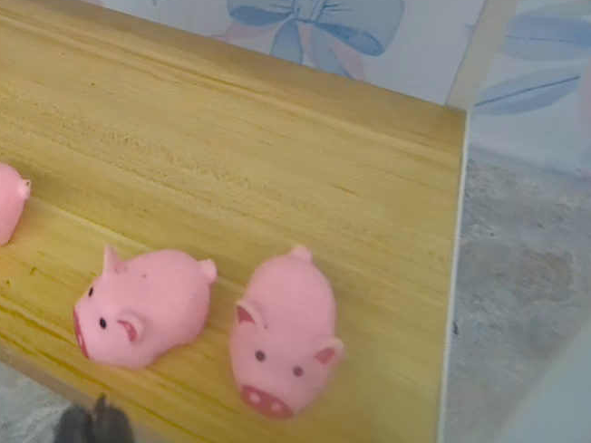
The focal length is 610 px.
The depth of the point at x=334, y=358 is 21 cm.
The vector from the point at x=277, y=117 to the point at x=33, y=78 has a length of 12 cm.
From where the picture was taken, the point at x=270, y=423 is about 21 cm away.
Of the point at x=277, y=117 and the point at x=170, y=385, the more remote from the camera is the point at x=277, y=117.
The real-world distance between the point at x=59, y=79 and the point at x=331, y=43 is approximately 32 cm.
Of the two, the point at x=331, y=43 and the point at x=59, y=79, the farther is the point at x=331, y=43.
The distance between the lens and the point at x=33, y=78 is 29 cm.
